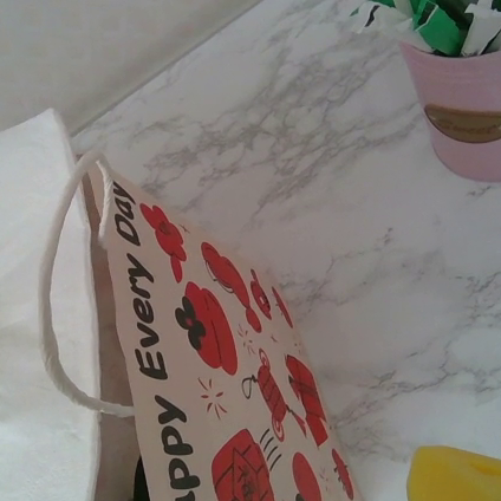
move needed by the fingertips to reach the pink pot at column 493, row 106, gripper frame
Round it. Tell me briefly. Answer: 7 in right, 2 in up and 9 in forward.
